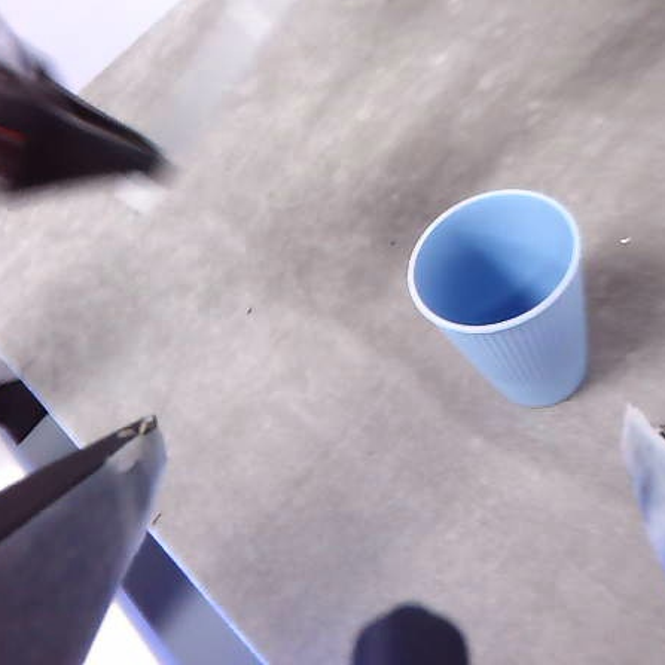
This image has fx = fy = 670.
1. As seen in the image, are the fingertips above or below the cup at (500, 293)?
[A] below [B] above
A
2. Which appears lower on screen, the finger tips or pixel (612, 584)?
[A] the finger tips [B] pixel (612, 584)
B
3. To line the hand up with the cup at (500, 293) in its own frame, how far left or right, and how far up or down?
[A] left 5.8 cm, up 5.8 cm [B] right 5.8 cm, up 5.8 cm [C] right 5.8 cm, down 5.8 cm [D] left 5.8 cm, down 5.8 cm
C
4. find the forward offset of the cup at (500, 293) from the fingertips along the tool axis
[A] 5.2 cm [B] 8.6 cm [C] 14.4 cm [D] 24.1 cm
D
